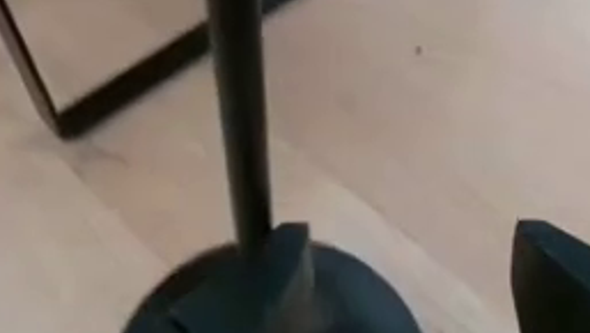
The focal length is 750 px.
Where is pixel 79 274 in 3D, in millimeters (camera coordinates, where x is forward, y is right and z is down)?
(185, -52, 26)

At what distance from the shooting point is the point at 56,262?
0.19m

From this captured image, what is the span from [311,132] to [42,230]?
0.07 meters

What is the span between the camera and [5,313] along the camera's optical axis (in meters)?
0.18

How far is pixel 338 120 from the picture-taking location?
211mm

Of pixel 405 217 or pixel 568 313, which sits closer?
pixel 568 313

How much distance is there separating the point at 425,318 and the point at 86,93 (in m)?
0.12

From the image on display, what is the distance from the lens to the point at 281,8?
0.788 ft

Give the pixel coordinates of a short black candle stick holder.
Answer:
[233, 51]

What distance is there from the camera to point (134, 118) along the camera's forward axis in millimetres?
213

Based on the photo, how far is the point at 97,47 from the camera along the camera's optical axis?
231 mm

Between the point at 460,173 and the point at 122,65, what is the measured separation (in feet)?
0.34

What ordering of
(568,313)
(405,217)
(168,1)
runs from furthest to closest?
1. (168,1)
2. (405,217)
3. (568,313)

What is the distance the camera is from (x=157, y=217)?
194 millimetres

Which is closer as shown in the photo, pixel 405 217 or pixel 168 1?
pixel 405 217

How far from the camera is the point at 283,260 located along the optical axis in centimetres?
9.1

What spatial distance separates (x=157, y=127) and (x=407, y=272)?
81mm

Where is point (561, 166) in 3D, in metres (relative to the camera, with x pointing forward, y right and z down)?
(0.200, 0.073, 0.000)
